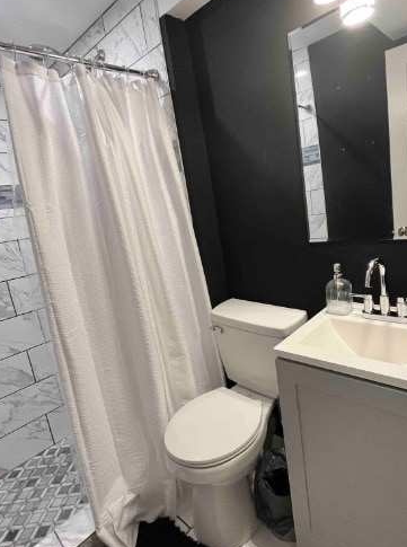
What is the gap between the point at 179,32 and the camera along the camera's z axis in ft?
5.00

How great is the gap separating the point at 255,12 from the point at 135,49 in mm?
628

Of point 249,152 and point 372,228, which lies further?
point 249,152

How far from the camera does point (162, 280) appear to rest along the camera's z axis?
1.43 meters

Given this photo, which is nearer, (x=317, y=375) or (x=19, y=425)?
(x=317, y=375)

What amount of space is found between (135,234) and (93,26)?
1.23 m

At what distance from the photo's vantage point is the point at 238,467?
121 centimetres

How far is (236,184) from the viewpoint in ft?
5.23

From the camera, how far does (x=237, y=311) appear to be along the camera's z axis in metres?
1.58

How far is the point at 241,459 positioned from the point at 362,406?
1.79ft

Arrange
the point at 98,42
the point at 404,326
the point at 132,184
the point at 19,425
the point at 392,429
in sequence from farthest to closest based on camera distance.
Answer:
1. the point at 19,425
2. the point at 98,42
3. the point at 132,184
4. the point at 404,326
5. the point at 392,429

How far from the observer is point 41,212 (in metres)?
1.15

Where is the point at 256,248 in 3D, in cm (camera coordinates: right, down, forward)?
(27, -13, 160)

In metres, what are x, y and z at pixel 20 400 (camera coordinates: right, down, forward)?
(-1.11, 0.78, 2.04)

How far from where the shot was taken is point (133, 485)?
145 centimetres

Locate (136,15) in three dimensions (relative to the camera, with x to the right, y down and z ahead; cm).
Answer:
(-31, -122, 151)

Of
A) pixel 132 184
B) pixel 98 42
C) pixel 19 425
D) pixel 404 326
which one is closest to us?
pixel 404 326

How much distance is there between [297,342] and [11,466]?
1951mm

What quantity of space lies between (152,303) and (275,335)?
56 centimetres

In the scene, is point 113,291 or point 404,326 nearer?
point 404,326

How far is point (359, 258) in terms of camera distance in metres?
1.26

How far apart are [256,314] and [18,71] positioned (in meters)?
1.31

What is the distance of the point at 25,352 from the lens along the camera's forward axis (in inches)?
80.8
